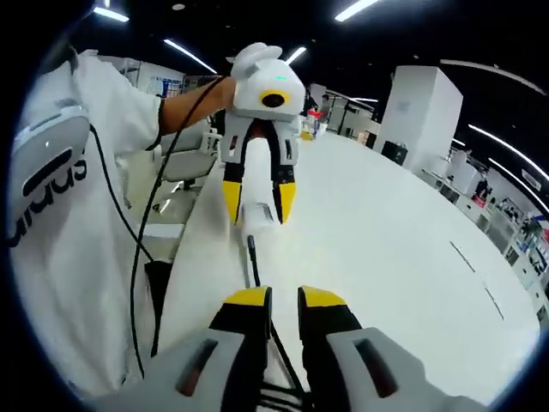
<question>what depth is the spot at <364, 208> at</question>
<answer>About 37.1 centimeters.</answer>
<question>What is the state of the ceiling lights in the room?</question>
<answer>Switched on</answer>
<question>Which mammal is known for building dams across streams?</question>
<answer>The beaver</answer>
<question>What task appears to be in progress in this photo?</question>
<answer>Handling a white cabled item with grippers</answer>
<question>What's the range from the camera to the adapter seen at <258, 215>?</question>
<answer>About 20.2 centimeters.</answer>
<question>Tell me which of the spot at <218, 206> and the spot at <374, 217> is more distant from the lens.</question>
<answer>The spot at <374, 217>.</answer>
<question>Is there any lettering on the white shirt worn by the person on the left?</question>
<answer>Yes, there is dark lettering on the shirt.</answer>
